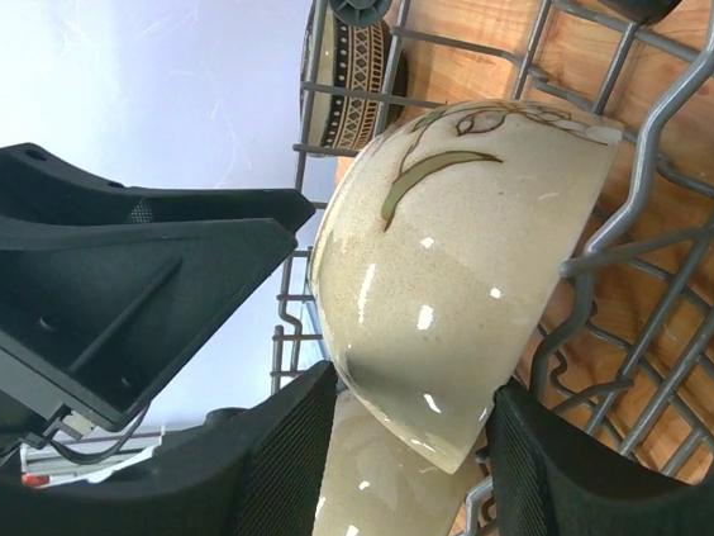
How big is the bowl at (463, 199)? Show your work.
Actual size ≈ 8.8 cm
Opposite edges: (365, 403), (511, 101)
Size in the image = sqrt((511 - 365)^2 + (403 - 101)^2) = 335 px
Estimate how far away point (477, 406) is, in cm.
12.5
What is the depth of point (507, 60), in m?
0.263
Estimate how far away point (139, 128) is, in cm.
54.5
